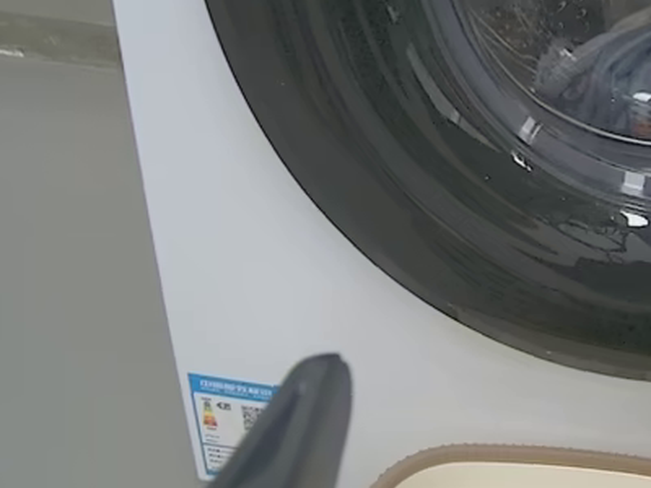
* **washing machine door pixel:** (x=306, y=74)
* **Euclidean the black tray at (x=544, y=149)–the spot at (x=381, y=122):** no black tray visible
* **the spot at (x=469, y=374) depth (from camera):** 19.8 inches
* **the spot at (x=135, y=433)–the spot at (x=554, y=436) distance:** 13.3 inches
